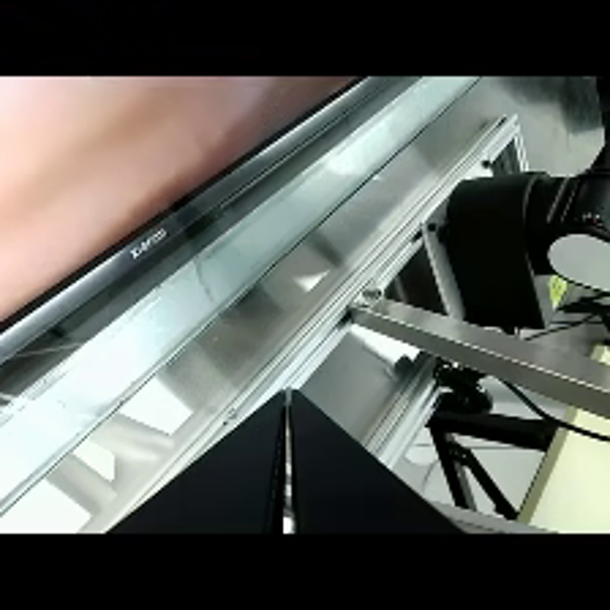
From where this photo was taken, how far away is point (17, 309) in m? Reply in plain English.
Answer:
Depth: 0.33 metres.
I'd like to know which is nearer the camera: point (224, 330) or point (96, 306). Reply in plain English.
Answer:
Point (96, 306), by the look of it.
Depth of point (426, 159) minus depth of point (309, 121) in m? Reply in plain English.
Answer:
0.11 metres more distance.
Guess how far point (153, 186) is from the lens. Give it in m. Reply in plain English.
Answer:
I'd say 0.39 metres.
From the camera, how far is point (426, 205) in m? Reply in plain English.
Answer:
Roughly 0.57 metres from the viewpoint.
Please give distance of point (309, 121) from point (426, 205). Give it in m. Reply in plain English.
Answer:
About 0.14 metres.
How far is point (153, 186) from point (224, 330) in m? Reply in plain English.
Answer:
I get 0.10 metres.
